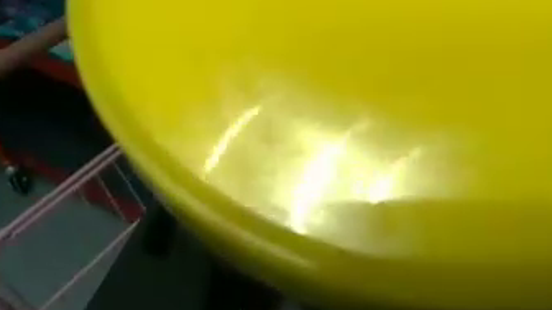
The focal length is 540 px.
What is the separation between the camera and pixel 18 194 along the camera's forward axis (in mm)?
1533

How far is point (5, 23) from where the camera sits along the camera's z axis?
1303 mm

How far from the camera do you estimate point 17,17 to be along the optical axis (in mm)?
1318

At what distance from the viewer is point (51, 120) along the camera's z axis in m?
1.551

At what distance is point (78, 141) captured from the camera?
1.494 meters

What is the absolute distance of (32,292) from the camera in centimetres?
139.0
